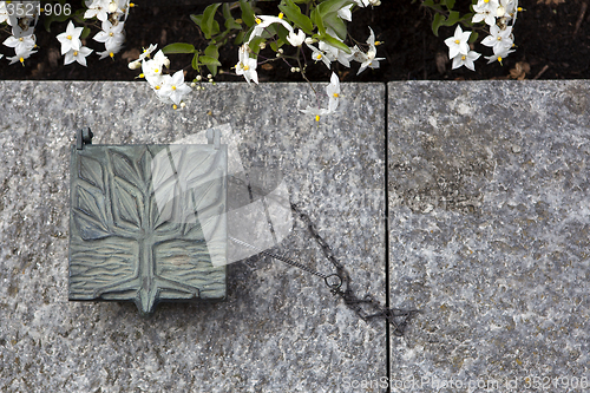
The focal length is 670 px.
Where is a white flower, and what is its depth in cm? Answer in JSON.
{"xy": [367, 56], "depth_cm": 50.8}
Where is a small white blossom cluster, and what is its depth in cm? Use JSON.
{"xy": [161, 79], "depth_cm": 48.1}
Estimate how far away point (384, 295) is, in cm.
51.2
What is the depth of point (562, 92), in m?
0.523
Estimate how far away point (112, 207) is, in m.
0.484
